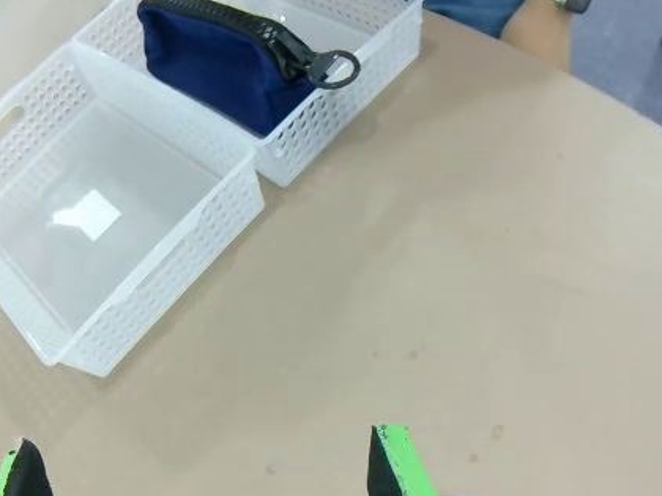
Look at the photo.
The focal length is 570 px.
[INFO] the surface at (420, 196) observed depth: 459 millimeters
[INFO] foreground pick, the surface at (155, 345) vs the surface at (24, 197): The surface at (155, 345)
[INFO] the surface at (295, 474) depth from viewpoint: 370 millimeters
